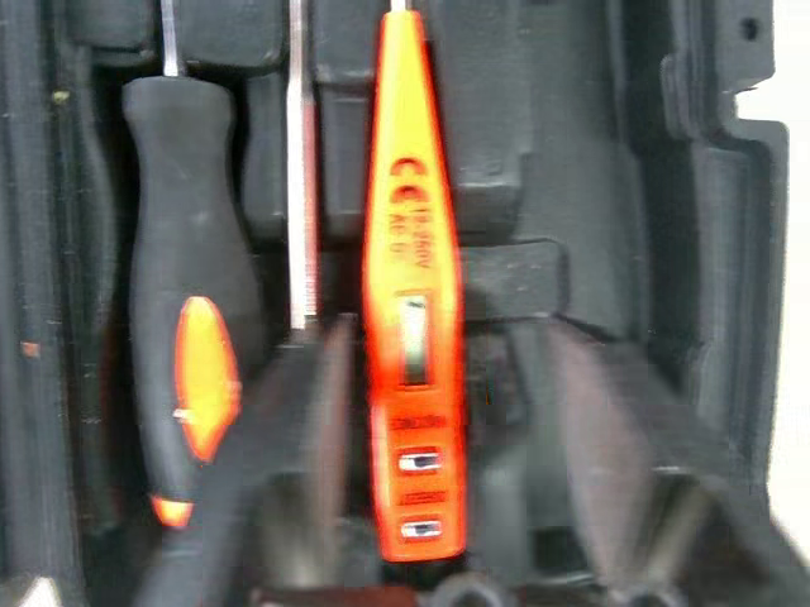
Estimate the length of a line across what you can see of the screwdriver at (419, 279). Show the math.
Physical size ≈ 1.8 cm
Opposite edges: (364, 282), (460, 278)
Size in the image = √((460 − 364)² + (282 − 278)²) = 96 px
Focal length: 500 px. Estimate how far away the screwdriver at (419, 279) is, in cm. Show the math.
Distance = focal length × physical size ÷ size in the image = 500 × 1.8 ÷ 96 = 9.4 cm
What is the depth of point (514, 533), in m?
0.104
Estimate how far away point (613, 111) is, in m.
0.115
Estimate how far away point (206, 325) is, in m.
0.083
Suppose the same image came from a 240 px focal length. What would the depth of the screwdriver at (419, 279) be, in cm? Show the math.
Distance = focal length × physical size ÷ size in the image = 240 × 1.8 ÷ 96 = 4.5 cm
